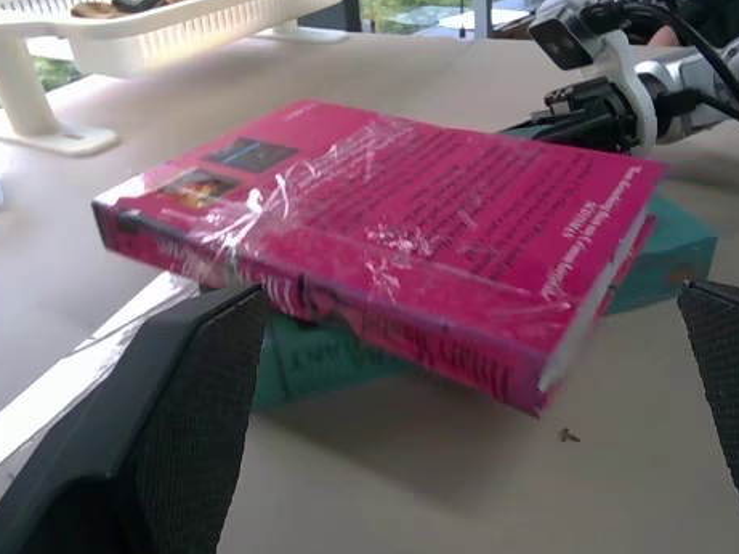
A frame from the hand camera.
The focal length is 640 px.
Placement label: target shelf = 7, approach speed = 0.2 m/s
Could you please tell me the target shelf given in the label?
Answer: Shelf 7
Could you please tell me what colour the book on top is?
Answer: The book on top is bright pink.
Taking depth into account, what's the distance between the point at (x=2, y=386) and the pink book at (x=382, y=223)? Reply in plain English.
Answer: approx 19.8 cm
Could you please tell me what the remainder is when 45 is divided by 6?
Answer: The remainder is 3.
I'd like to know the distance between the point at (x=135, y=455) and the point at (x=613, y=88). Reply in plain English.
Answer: I'd say 38.2 cm.
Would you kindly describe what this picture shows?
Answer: A pink book with a shiny, crinkled clear covering sits above a teal book-like object on a pale table, with dark gripper fingers at the edges and robotic equipment and a white rack in the background.
